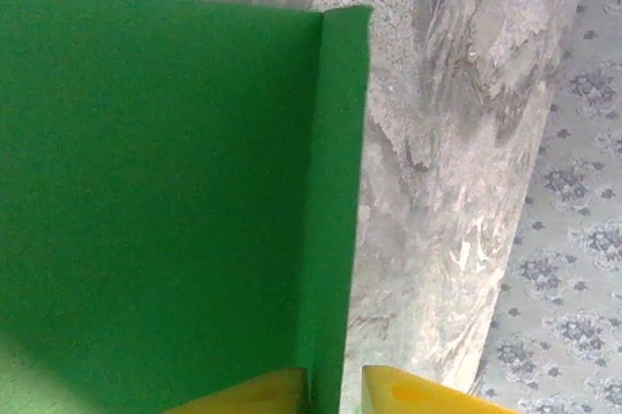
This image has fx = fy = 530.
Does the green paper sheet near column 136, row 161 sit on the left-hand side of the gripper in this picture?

yes

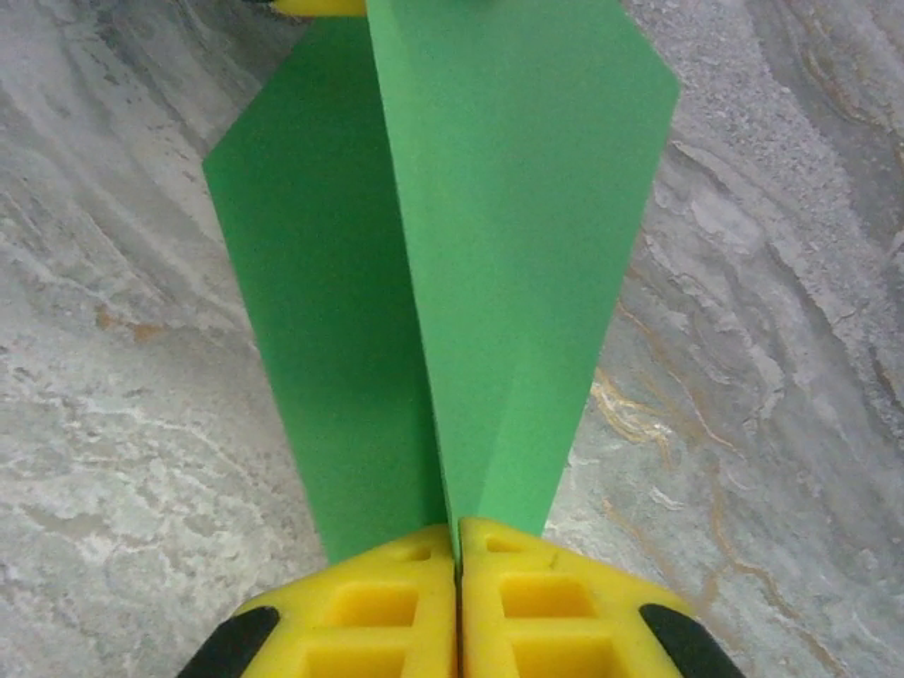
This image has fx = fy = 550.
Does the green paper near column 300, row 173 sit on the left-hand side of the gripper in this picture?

yes

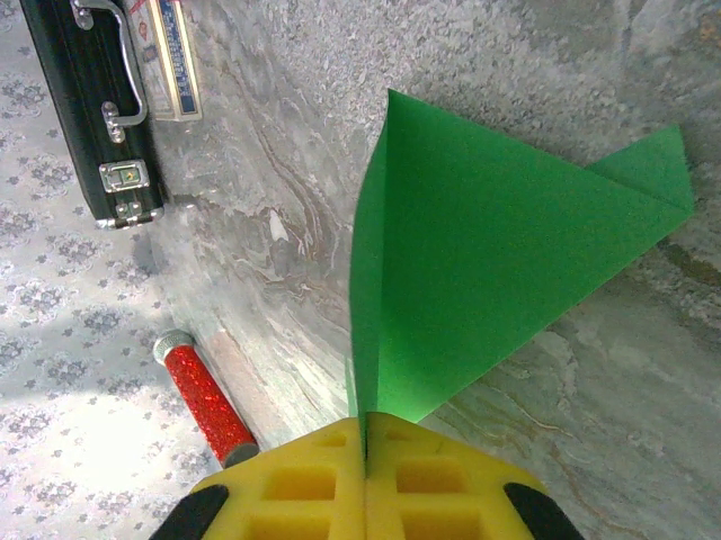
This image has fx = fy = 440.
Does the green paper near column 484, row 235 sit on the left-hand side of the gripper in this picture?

no

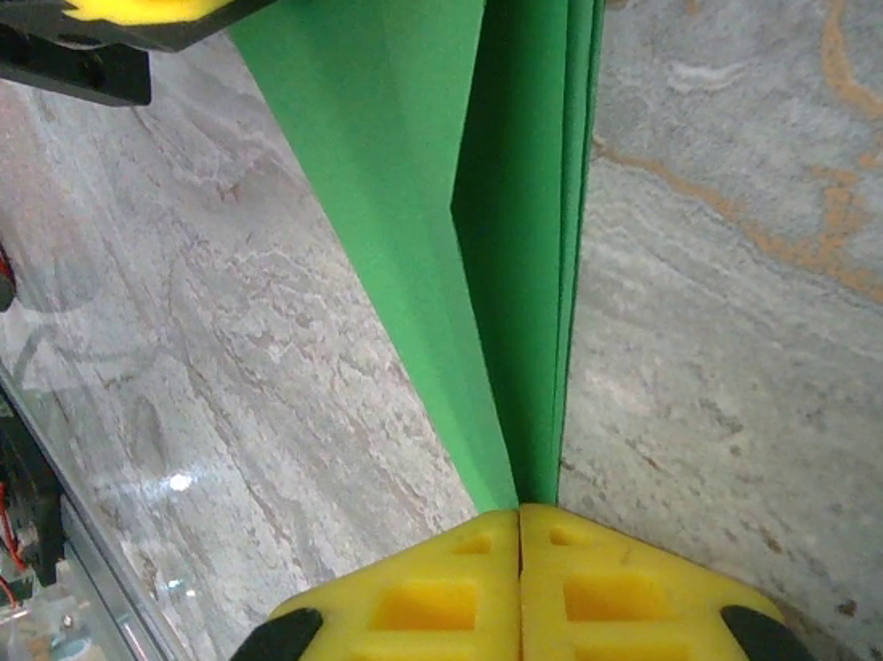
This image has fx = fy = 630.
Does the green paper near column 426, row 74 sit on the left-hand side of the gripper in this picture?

yes

